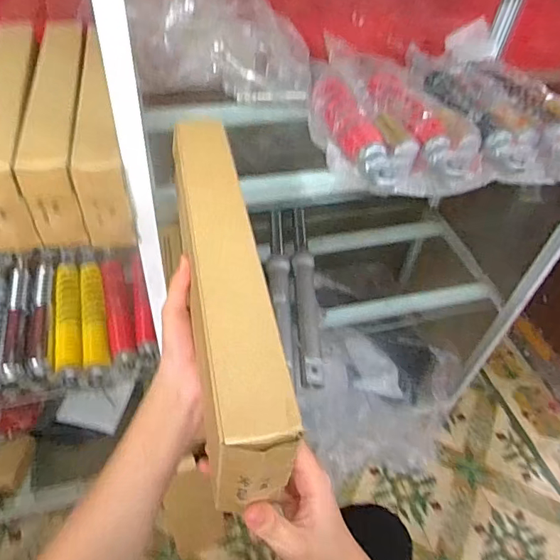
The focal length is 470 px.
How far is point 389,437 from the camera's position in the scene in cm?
120.6

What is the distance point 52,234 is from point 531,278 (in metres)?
0.88

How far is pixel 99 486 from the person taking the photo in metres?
0.41

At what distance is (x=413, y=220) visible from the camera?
49.53 inches

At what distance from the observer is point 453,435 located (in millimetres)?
1296

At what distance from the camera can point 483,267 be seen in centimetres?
109.2

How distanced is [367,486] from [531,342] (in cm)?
72.6

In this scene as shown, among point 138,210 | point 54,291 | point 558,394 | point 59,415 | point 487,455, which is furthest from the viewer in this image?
point 558,394

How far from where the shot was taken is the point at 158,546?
1.06 meters

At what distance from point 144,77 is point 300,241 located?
46.1cm

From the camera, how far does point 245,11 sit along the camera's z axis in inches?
28.78

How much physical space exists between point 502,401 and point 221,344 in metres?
1.33

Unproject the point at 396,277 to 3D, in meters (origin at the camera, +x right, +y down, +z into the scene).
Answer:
(0.348, -0.007, 1.386)

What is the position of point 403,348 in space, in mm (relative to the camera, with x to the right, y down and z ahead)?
(306, 170, 1158)

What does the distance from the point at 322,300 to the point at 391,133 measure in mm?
567

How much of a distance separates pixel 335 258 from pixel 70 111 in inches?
39.66

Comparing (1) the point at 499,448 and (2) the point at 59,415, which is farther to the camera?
(1) the point at 499,448

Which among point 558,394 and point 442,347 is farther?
point 558,394

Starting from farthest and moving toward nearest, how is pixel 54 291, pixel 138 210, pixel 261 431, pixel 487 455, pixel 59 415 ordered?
pixel 487 455 > pixel 59 415 > pixel 54 291 > pixel 138 210 > pixel 261 431

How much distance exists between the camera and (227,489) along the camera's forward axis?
322 millimetres

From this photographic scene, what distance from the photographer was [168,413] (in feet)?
1.41

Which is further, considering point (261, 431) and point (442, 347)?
point (442, 347)

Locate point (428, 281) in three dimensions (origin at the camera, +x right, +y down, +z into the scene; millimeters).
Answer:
(411, 3, 1293)
